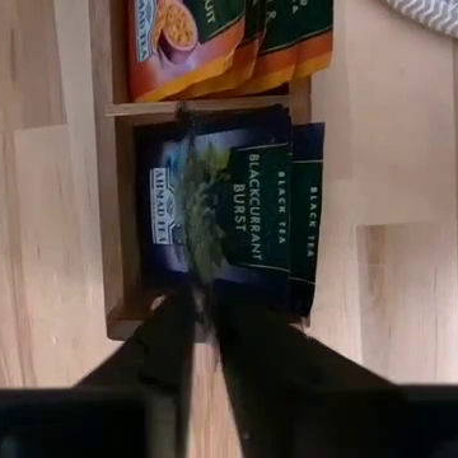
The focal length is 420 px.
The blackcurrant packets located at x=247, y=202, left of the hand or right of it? Right
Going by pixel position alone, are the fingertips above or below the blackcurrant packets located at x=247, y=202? Below
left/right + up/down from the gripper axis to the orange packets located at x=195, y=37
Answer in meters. Left 0.003 m, up 0.067 m
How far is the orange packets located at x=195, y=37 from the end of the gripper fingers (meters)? 0.083 m
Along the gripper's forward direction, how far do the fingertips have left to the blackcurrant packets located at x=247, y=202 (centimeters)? 3.8 cm
